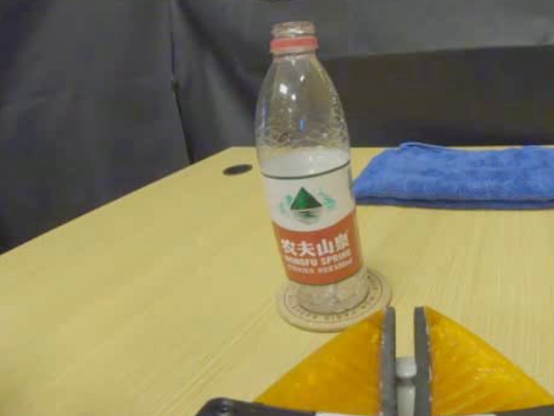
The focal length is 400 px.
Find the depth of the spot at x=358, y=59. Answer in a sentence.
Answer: The distance from the camera to the spot at x=358, y=59 is 70.4 cm.
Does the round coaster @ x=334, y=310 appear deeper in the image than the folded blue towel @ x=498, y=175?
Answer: no
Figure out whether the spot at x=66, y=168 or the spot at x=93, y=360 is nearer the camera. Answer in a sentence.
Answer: The spot at x=93, y=360 and the spot at x=66, y=168 differ in depth, and the closer of them is the spot at x=93, y=360.
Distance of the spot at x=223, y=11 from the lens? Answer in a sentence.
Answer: Relative to the camera, the spot at x=223, y=11 sits at a depth of 83.1 cm.
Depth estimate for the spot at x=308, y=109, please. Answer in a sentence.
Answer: The distance from the camera to the spot at x=308, y=109 is 22.8 cm.
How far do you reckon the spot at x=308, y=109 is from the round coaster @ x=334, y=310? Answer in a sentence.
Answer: Measured in 3D, the distance from the spot at x=308, y=109 to the round coaster @ x=334, y=310 is 16.6 cm.
